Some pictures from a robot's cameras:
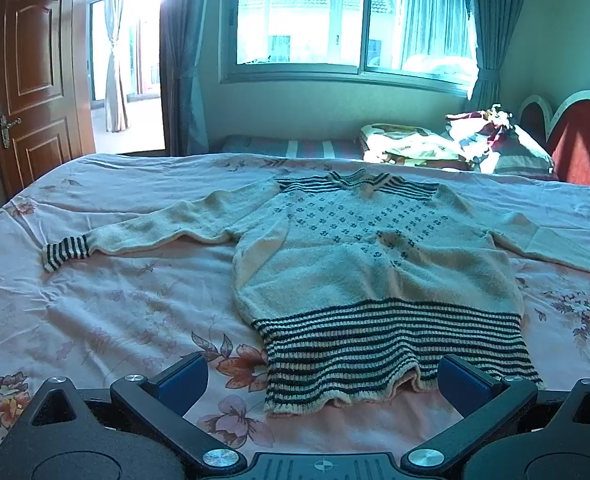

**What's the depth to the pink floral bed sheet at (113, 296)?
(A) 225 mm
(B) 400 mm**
(B) 400 mm

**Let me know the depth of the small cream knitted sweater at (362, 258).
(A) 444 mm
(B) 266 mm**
(A) 444 mm

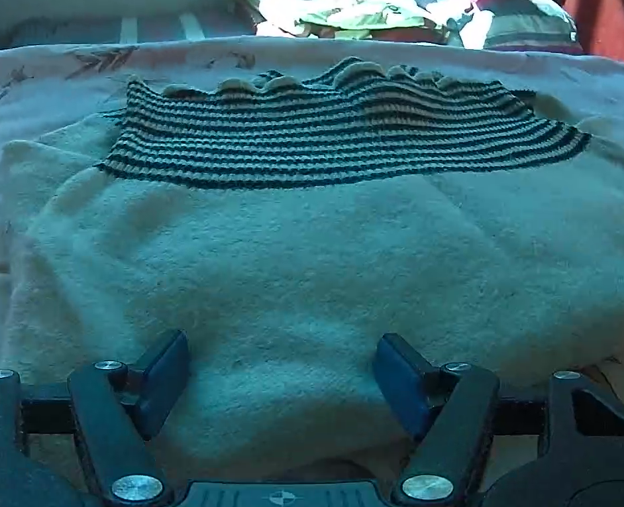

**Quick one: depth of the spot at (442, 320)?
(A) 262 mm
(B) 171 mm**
(B) 171 mm

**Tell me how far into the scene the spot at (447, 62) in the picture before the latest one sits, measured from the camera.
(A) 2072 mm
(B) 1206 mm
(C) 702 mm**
(A) 2072 mm

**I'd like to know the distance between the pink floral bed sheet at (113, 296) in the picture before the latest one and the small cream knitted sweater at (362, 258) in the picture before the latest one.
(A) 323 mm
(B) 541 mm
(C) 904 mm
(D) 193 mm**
(A) 323 mm

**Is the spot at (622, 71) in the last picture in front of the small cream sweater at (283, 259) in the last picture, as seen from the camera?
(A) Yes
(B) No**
(B) No

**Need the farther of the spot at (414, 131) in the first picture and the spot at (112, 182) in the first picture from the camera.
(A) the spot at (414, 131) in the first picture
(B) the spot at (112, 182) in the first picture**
(A) the spot at (414, 131) in the first picture

